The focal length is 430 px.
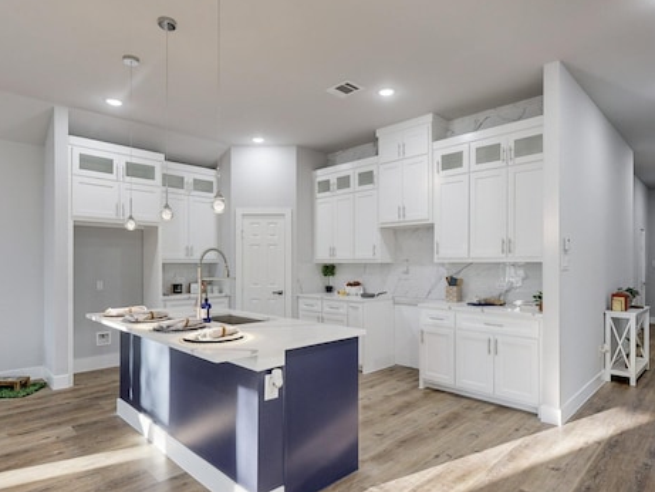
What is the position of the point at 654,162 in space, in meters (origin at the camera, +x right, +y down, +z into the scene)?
(5.17, -1.30, 6.88)

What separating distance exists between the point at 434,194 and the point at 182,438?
338 cm

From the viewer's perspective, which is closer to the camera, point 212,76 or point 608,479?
point 608,479

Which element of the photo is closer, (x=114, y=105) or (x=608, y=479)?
(x=608, y=479)

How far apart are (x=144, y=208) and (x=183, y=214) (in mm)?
596

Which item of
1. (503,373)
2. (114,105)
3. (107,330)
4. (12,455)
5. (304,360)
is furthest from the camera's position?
(107,330)

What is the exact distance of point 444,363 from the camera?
14.1 ft

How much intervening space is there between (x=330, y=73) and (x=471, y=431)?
318 cm

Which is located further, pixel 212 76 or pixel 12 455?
pixel 212 76

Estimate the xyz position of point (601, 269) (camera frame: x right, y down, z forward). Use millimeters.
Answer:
(2934, 257, 4612)

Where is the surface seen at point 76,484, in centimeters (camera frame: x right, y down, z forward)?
(-154, 146, 258)

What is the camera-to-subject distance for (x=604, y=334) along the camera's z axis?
471 cm

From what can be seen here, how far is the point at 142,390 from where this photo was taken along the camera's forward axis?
338 cm

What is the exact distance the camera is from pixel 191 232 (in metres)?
5.79

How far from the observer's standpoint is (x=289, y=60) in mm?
3547

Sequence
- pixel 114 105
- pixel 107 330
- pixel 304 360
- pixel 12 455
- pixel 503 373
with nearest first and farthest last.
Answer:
pixel 304 360 < pixel 12 455 < pixel 503 373 < pixel 114 105 < pixel 107 330

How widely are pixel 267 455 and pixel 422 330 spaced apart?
264cm

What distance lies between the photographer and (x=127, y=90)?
4.13 metres

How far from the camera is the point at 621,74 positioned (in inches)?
148

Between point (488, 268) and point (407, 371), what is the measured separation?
61.2 inches

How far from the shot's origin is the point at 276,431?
2.24 metres

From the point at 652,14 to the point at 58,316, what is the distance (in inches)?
221

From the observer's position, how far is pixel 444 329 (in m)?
4.31
